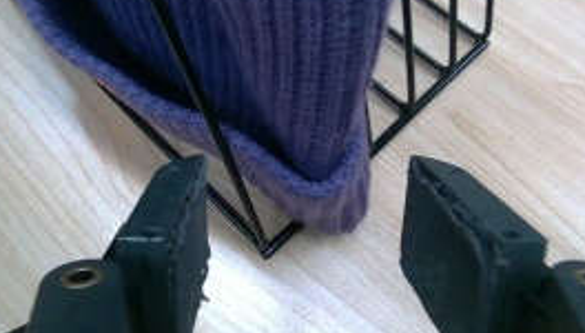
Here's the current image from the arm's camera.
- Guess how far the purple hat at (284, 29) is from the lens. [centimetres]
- 11.1 cm
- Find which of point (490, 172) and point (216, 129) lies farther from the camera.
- Point (490, 172)
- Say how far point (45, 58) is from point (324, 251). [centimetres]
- 15.6 cm
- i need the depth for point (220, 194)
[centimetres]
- 20.1 cm
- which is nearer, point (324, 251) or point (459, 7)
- Point (324, 251)
